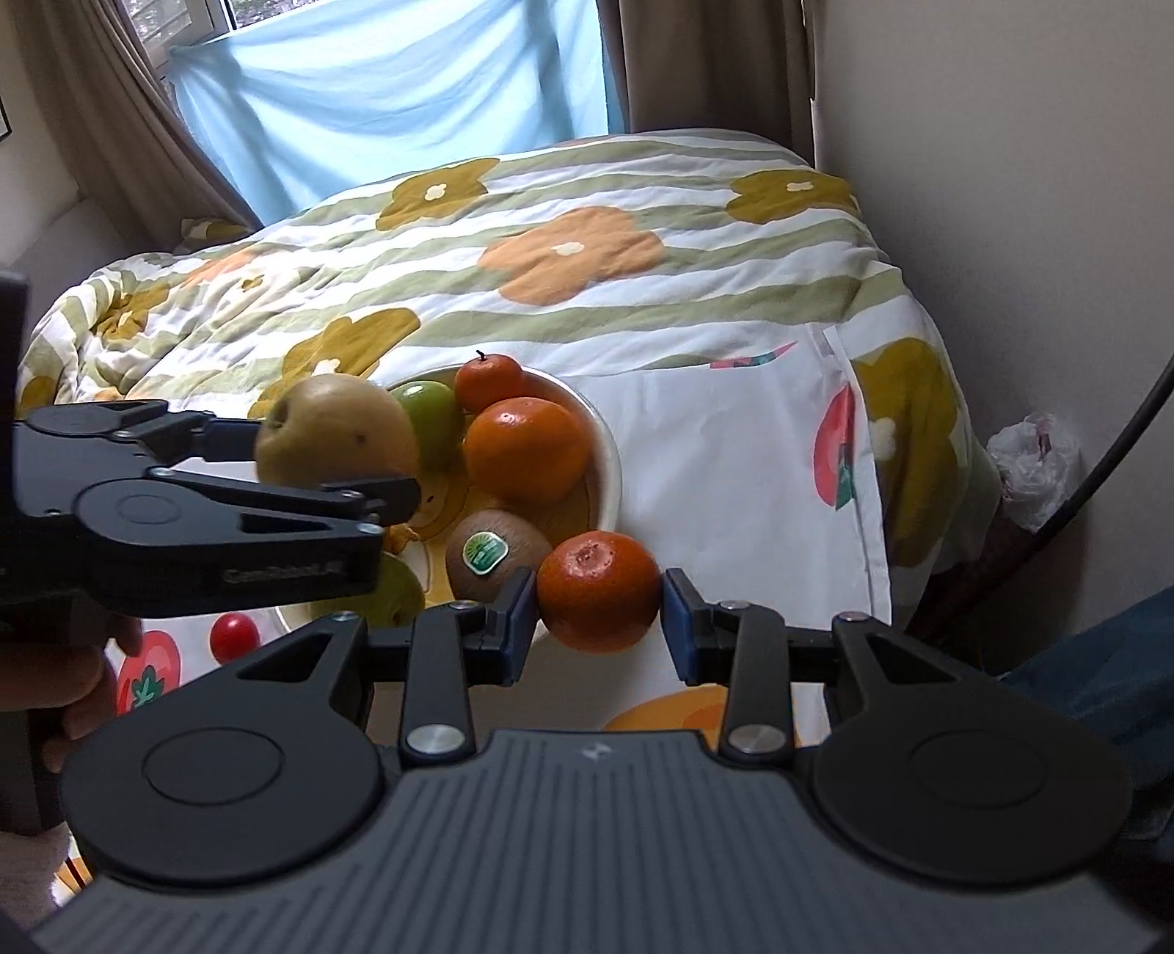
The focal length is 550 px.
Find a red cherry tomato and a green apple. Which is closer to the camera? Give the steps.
Red cherry tomato: at (234, 634), depth ≈ 24.1 cm
Green apple: at (430, 402), depth ≈ 29.0 cm
Comparison: 24.1 < 29.0
Closer: red cherry tomato
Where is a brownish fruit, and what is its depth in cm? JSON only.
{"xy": [332, 428], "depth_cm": 18.7}
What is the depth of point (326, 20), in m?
1.032
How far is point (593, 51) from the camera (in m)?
1.208
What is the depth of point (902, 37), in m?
0.626
